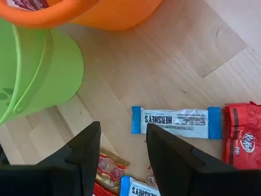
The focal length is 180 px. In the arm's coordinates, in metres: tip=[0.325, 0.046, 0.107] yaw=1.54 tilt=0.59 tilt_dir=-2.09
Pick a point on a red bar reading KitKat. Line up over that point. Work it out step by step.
Red bar reading KitKat: pixel (244, 135)
Spot straight below the gripper: (165, 108)
Gap right in the picture ~ 0.073 m
Gap up in the picture ~ -0.018 m
Picture right, in the arm's axes = (cos(yaw), sin(yaw)) = (cos(1.54), sin(1.54)) = (0.031, 1.000)
Picture up, in the arm's axes = (-sin(yaw), cos(yaw)) = (-1.000, 0.031)
Move = gap right * picture right + gap up * picture up = 0.073 * (0.031, 1.000) + (-0.018) * (-1.000, 0.031) = (0.020, 0.072) m
Target = tip + move = (0.325, 0.046) + (0.020, 0.072) = (0.345, 0.118) m
Length of the move = sqrt(0.020**2 + 0.072**2) = 0.075 m
Lined up before the move (within 0.02 m)? 0.075 >= 0.02, so no
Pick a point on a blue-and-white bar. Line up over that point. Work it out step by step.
Blue-and-white bar: pixel (176, 120)
Spot straight below the gripper: (165, 108)
Gap right in the picture ~ 0.013 m
Gap up in the picture ~ -0.012 m
Picture right, in the arm's axes = (cos(yaw), sin(yaw)) = (cos(1.54), sin(1.54)) = (0.031, 1.000)
Picture up, in the arm's axes = (-sin(yaw), cos(yaw)) = (-1.000, 0.031)
Move = gap right * picture right + gap up * picture up = 0.013 * (0.031, 1.000) + (-0.012) * (-1.000, 0.031) = (0.012, 0.013) m
Target = tip + move = (0.325, 0.046) + (0.012, 0.013) = (0.337, 0.059) m
Length of the move = sqrt(0.012**2 + 0.013**2) = 0.018 m
Lined up before the move (within 0.02 m)? 0.018 < 0.02, so yes
